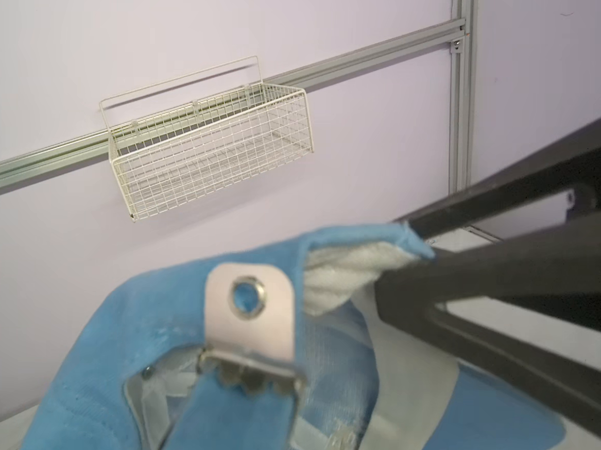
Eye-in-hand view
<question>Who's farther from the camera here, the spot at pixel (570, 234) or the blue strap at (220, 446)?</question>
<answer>the spot at pixel (570, 234)</answer>
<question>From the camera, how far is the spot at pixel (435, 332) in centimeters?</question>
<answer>approx. 11.4 cm</answer>
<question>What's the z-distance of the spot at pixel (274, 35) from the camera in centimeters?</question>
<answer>approx. 55.9 cm</answer>
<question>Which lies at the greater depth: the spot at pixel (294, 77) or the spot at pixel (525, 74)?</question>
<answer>the spot at pixel (525, 74)</answer>
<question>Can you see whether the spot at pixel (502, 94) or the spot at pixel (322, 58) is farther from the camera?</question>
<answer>the spot at pixel (502, 94)</answer>
